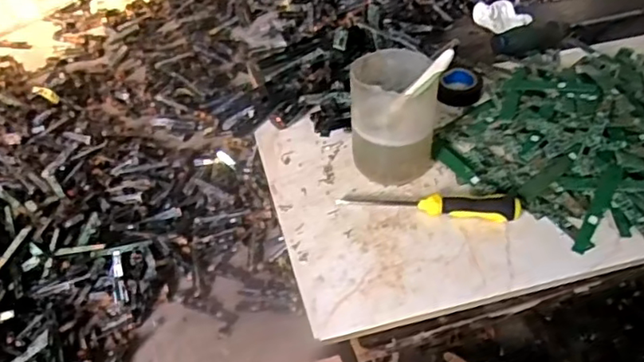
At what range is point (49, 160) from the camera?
1.16m

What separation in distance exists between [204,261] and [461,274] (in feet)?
2.04

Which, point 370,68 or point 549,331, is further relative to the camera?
point 549,331

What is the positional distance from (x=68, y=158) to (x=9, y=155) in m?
0.11

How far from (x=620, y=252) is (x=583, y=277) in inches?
1.75

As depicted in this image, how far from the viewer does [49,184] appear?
111.1 cm

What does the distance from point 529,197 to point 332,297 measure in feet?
0.66

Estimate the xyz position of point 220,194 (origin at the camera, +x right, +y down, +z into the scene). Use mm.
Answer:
(-185, 24, 1089)

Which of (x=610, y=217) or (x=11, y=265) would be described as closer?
(x=610, y=217)

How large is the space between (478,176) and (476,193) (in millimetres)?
21

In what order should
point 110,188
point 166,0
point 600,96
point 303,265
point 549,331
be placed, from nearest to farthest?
point 303,265 → point 600,96 → point 549,331 → point 110,188 → point 166,0

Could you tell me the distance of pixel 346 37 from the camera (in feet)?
2.21

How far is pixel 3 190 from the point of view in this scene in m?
1.09

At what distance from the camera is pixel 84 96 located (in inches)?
51.50

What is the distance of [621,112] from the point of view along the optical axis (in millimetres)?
554

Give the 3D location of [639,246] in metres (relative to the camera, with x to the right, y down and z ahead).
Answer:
(0.264, 0.055, 0.497)

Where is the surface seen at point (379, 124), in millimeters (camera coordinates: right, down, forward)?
(50, -49, 517)

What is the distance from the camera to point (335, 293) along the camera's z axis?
468mm

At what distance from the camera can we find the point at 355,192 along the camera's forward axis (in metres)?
0.55

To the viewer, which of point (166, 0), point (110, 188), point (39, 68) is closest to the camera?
point (110, 188)

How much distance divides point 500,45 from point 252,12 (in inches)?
37.16

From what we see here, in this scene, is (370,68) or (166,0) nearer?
(370,68)

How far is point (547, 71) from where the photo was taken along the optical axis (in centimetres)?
64.8
